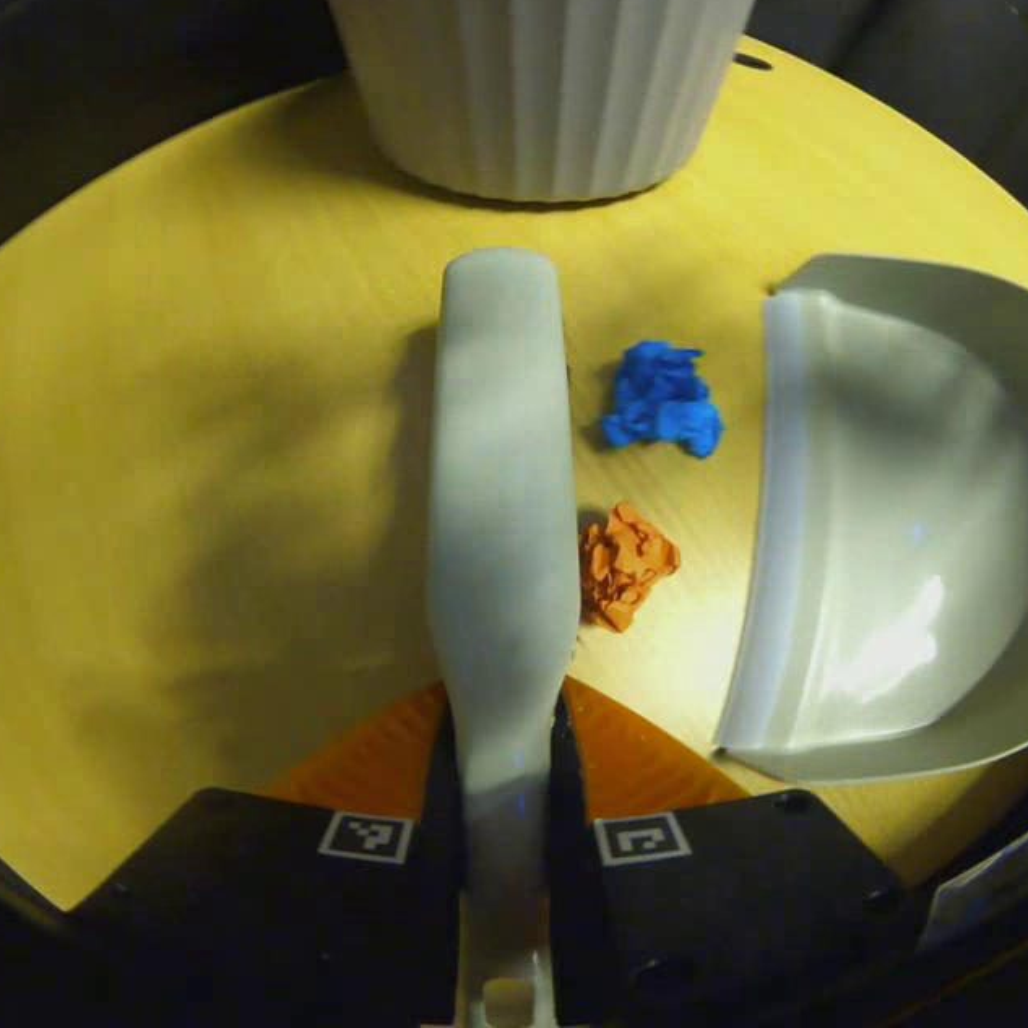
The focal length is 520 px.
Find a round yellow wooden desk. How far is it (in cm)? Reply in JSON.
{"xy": [143, 476], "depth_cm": 16.9}
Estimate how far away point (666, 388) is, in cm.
16.0
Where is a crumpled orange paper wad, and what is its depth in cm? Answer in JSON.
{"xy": [624, 565], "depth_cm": 14.3}
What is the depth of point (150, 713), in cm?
14.0
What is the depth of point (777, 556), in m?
0.153
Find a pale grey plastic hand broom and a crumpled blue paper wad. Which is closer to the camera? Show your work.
Pale grey plastic hand broom: pixel (501, 476), depth ≈ 12.1 cm
Crumpled blue paper wad: pixel (661, 400), depth ≈ 16.0 cm
Compare the depths: 12.1 < 16.0
Closer: pale grey plastic hand broom
